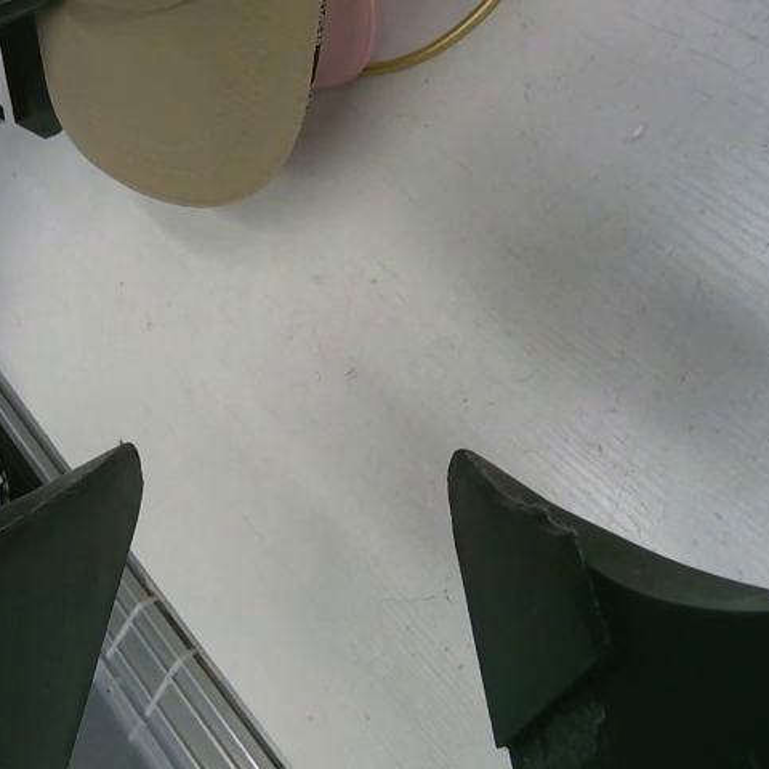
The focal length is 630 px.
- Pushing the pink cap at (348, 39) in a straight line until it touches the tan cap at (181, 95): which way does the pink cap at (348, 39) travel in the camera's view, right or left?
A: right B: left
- B
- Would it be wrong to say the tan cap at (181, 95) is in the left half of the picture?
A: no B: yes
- A
